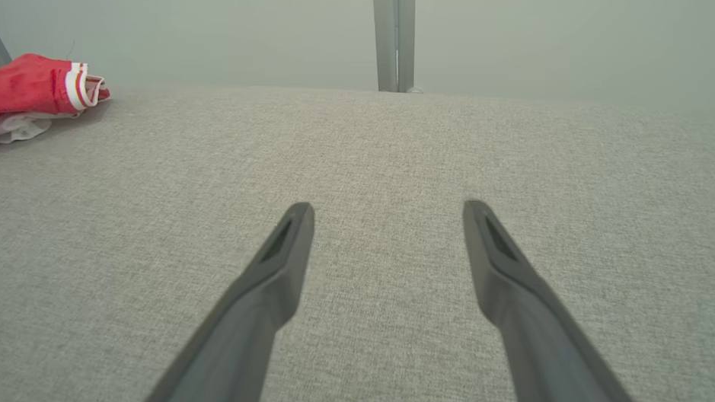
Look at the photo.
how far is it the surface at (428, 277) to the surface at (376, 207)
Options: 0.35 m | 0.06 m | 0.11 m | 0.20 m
0.06 m
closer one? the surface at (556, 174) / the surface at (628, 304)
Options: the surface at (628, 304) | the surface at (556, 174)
the surface at (628, 304)
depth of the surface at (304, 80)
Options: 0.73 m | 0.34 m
0.73 m
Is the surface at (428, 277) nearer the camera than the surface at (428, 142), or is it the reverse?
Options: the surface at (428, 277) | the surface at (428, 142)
the surface at (428, 277)
